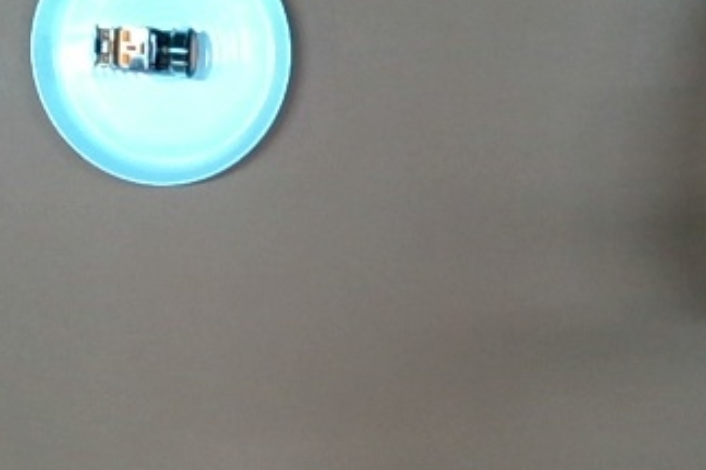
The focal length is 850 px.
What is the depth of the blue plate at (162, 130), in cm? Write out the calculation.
True size ≈ 18.3 cm
Edges: (31, 51), (289, 51)
Size in the image = 289 - 31 = 258 px
Depth = focal length * true size / size in the image = 850 * 18.3 / 258 = 60.3 cm
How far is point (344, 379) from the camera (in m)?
0.646
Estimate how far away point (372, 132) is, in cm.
61.3
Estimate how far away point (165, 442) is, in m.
0.661
